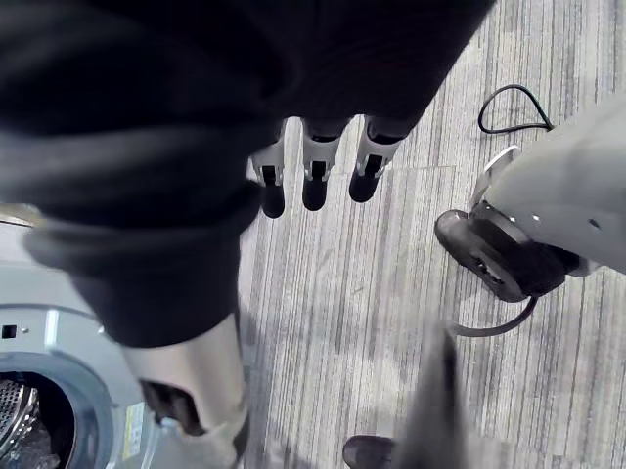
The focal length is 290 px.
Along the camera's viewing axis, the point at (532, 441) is 18.6 in out.
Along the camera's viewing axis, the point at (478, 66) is 22.3 in out.
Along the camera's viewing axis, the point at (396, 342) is 22.8 in out.
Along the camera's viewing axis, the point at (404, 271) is 23.1 in out.
